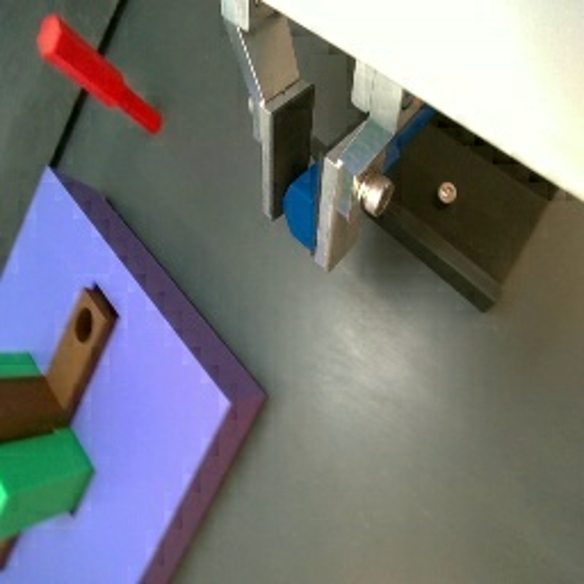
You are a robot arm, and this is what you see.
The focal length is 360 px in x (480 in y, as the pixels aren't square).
The camera's distance to pixel (411, 336) comes out to 8.9 inches.
Straight-line distance, pixel (391, 226) to pixel (457, 185): 1.8 inches.
Of pixel (539, 201) and pixel (311, 90), the camera is closer to pixel (311, 90).
From the viewpoint of this photo, pixel (295, 274) is 10.3 inches away.
Pixel (457, 185) appears at a camera distance of 8.6 inches.
The distance between the lens and pixel (144, 525) is 9.0 inches.
Pixel (391, 226) is at a depth of 8.5 inches.
